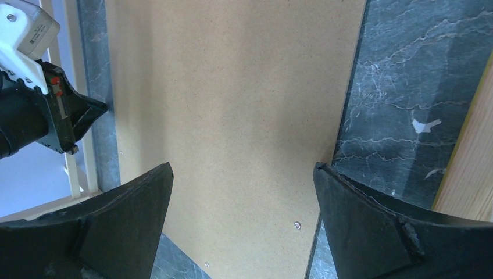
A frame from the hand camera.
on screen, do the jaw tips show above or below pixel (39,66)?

Below.

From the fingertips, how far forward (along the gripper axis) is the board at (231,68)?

8.1 centimeters.

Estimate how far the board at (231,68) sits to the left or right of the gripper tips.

Left 0.9 centimeters.

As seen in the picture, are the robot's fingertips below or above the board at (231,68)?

Below.

